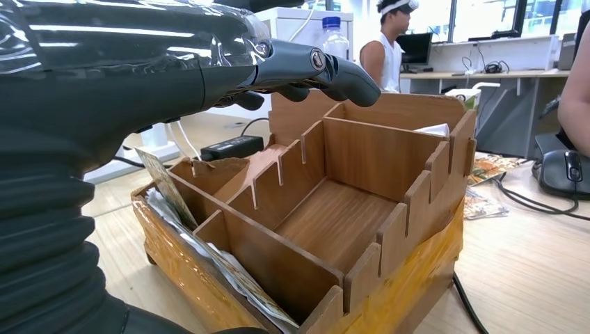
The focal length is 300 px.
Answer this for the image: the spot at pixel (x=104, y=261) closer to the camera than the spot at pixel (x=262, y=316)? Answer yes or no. No
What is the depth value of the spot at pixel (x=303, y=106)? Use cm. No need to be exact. About 27 cm
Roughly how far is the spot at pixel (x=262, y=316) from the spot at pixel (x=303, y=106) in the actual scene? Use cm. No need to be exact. About 19 cm
